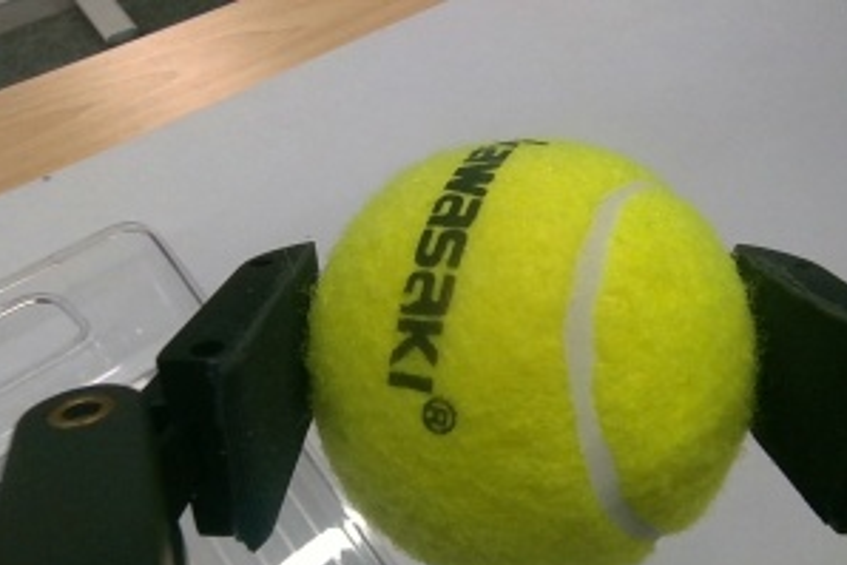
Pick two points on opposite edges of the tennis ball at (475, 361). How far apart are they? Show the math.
Actual size ~ 6.5 cm
Edges: (311, 353), (751, 376)
Apparent size = sqrt((751 - 311)**2 + (376 - 353)**2) = 441 px
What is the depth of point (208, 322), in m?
0.083
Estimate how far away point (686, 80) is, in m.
0.371
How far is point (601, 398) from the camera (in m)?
0.077
